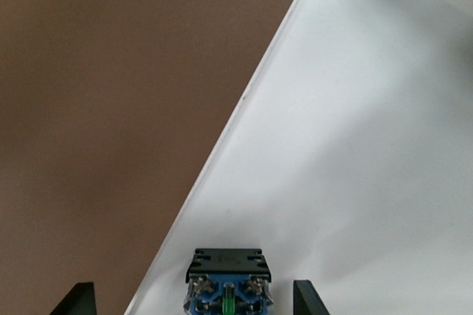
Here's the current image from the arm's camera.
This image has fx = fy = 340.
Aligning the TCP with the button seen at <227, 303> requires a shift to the right.
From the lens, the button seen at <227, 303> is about 15 cm away.
